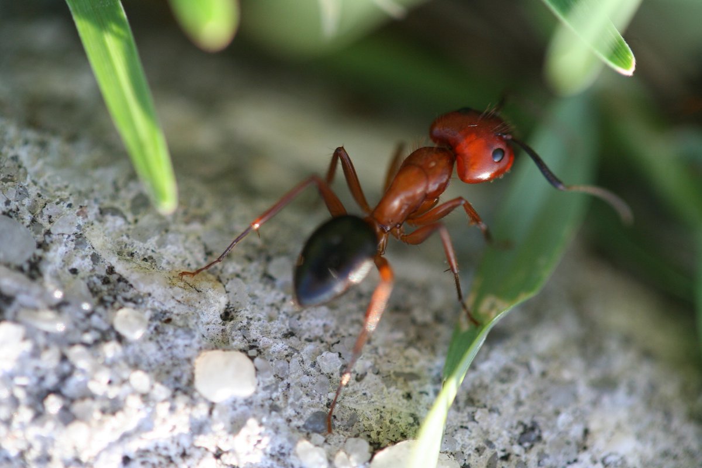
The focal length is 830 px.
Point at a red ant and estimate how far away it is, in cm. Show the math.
Position in the image: (401, 206)
Opposite edges: (183, 273), (523, 143)
Size in the image = √((523 - 183)² + (273 - 143)²) = 364 px
Actual size ≈ 1.1 cm
Depth = focal length × actual size / size in the image = 830 × 1.1 / 364 = 2.5 cm
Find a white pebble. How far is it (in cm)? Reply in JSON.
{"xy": [224, 375], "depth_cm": 1.9}
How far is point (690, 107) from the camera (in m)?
0.026
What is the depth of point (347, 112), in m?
0.029
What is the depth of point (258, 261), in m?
0.022
